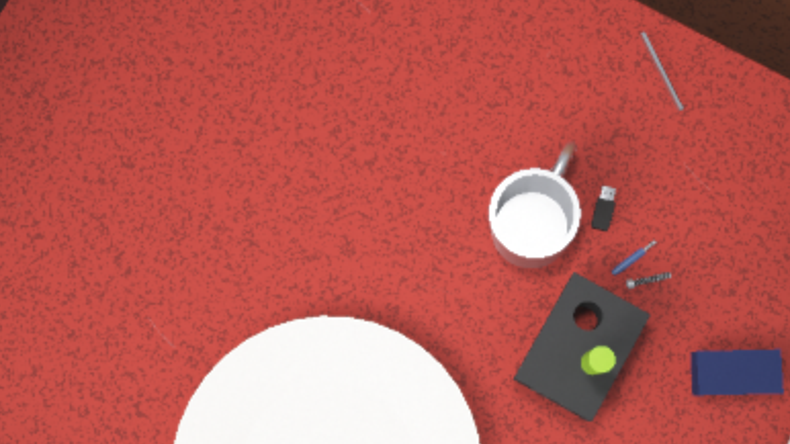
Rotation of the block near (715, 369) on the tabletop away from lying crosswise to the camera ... 0°
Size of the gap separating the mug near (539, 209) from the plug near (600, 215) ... 0.7 inches
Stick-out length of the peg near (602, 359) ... 2.4 inches
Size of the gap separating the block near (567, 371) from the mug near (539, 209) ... 0.8 inches
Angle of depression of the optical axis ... 77°
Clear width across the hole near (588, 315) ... 1.0 inches
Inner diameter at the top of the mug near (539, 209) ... 2.6 inches
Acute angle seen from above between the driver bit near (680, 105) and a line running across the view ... 66°
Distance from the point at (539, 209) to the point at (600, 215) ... 2.2 inches
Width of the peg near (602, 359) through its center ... 0.8 inches
